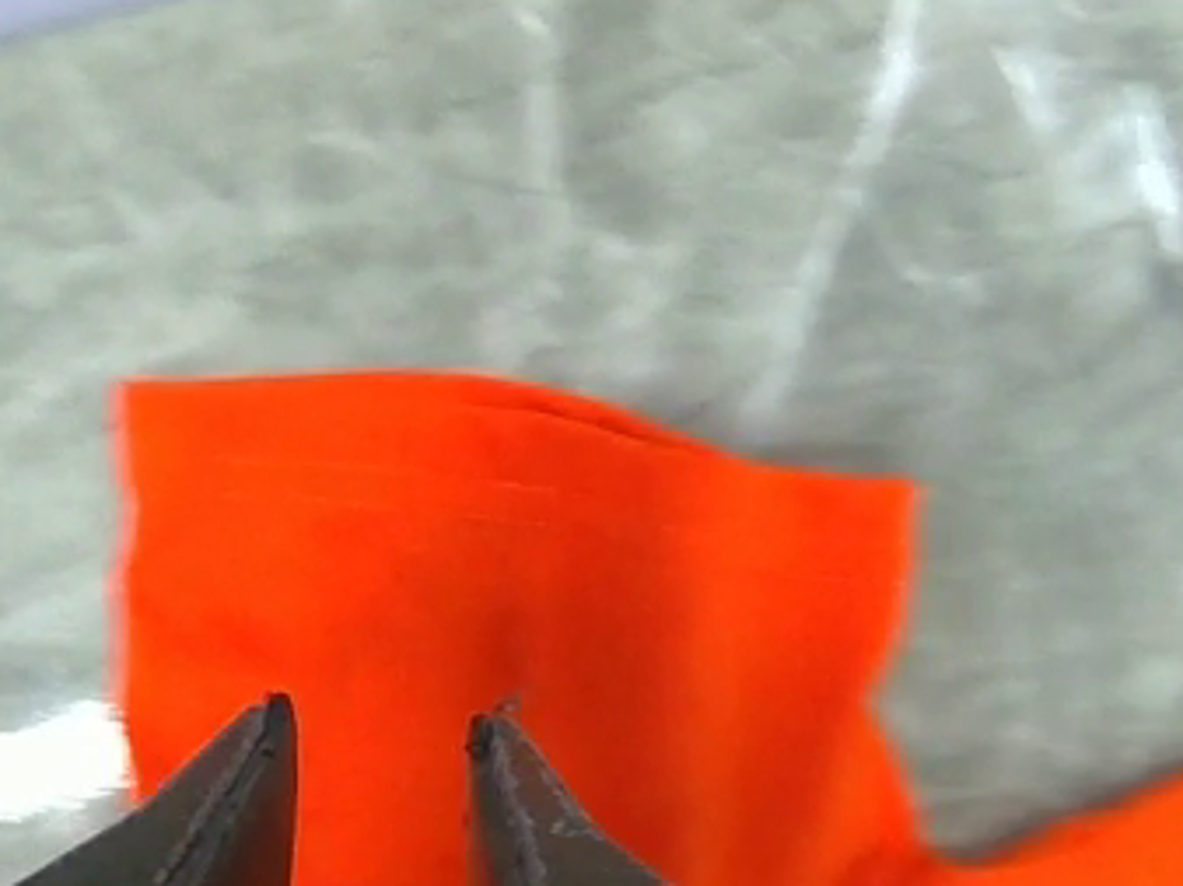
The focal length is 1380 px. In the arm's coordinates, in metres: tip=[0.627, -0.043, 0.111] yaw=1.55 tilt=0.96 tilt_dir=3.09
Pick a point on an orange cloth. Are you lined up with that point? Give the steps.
Orange cloth: at (404, 551)
Where the gripper would land if lowered vertically: (381, 722)
Offset right in the image ≈ 0.003 m
Offset up in the image ≈ 0.029 m
Image right, in the arm's axes = (cos(yaw), sin(yaw)) = (cos(1.55), sin(1.55)) = (0.021, 1.000)
Image up, in the arm's axes = (-sin(yaw), cos(yaw)) = (-1.000, 0.021)
Move = offset right · image right + offset up · image up = 0.003 · (0.021, 1.000) + 0.029 · (-1.000, 0.021) = (-0.029, 0.004) m
Goal = tip + move = (0.627, -0.043) + (-0.029, 0.004) = (0.598, -0.039) m
Distance to move = √((-0.029)² + 0.004²) = 0.029 m
Lined up (within 0.02 m)? 0.029 ≥ 0.02, so no
